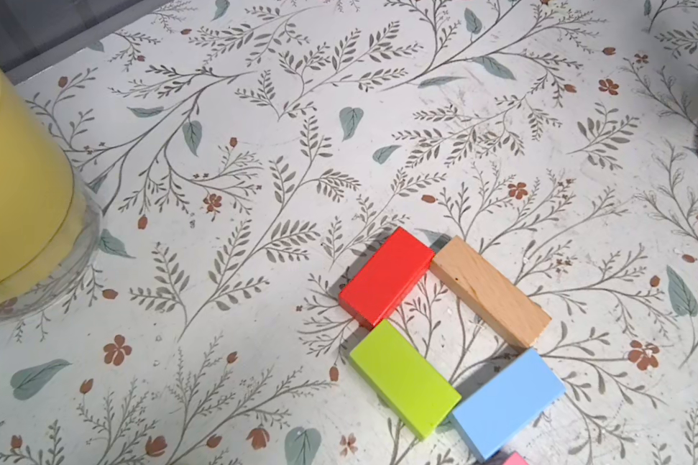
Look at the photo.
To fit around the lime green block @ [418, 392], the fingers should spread 3.1 centimeters.
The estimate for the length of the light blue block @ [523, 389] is 6.1 centimeters.
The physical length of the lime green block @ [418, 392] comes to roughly 5.9 centimeters.
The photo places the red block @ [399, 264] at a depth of 29.9 centimeters.
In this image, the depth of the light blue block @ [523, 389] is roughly 26.6 centimeters.
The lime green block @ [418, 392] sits 26.6 centimeters from the camera.
